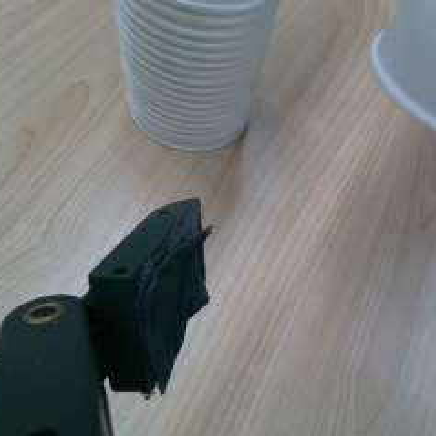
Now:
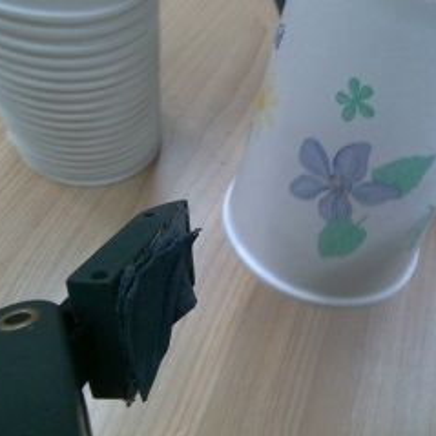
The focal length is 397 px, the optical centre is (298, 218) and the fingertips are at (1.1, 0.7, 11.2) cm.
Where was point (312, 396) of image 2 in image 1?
[369, 351]
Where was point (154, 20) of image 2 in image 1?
[272, 18]
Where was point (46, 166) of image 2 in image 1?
[157, 130]
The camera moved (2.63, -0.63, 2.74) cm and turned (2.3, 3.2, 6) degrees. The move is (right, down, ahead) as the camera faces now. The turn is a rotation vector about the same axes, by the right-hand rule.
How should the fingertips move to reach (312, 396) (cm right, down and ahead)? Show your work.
Same point in image 1: (369, 351)
Lens distortion: small
With the camera's turn undone = (369, 351) rotated by (-2.3, -3.2, -6) degrees = (362, 361)
Parallax in x = 362 - 312 = 50 px
Pixels from centre = 362 - 298 = 64 px
Depth = (focal length * move right - pixels from centre * move ahead) / parallax = (397 * 2.63 - 64 * 2.74) / 50 = (1044.11 - 175.36) / 50 = 868.75 / 50 = 17.4 cm
Right of the camera = (x - centre x) * depth / focal length = (312 - 298) * 17.4 / 397 = 0.6 cm
Down from the camera = (y - centre y) * depth / focal length = (396 - 218) * 17.4 / 397 = 7.8 cm
Offset = (right, down, depth) - fingertips = (0.6, 7.8, 17.4) - (1.1, 0.7, 11.2) = (-0.5, 7.1, 6.2) cm
Is that point where the fingertips would close? no
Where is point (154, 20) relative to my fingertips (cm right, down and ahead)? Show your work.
Same point in image 1: (272, 18)
Lens distortion: small
With the camera's turn undone = (272, 18) rotated by (-2.3, -3.2, -6) degrees = (231, 41)
Parallax in x = 231 - 154 = 77 px
Pixels from centre = 231 - 298 = -67 px
Depth = (focal length * move right - pixels from centre * move ahead) / parallax = (397 * 2.63 - (-67) * 2.74) / 77 = (1044.11 - (-183.58)) / 77 = 1227.69 / 77 = 15.9 cm
Right of the camera = (x - centre x) * depth / focal length = (154 - 298) * 15.9 / 397 = -5.8 cm
Down from the camera = (y - centre y) * depth / focal length = (20 - 218) * 15.9 / 397 = -7.9 cm
Offset = (right, down, depth) - fingertips = (-5.8, -7.9, 15.9) - (1.1, 0.7, 11.2) = (-6.9, -8.6, 4.7) cm
Is that point where the fingertips would close? no
